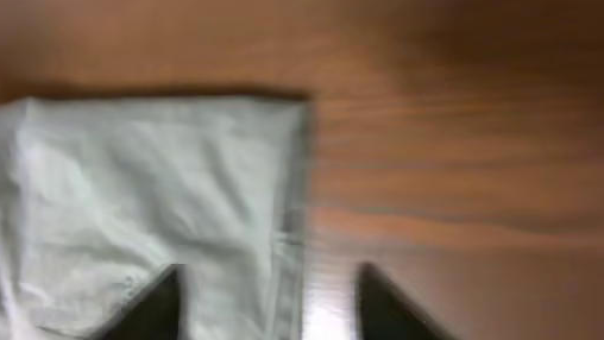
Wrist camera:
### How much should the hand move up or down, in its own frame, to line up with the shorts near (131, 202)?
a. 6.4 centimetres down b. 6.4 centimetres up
a

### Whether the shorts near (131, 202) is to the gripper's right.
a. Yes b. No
b

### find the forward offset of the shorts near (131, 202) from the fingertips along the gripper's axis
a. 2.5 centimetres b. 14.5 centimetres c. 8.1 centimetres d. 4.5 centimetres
b

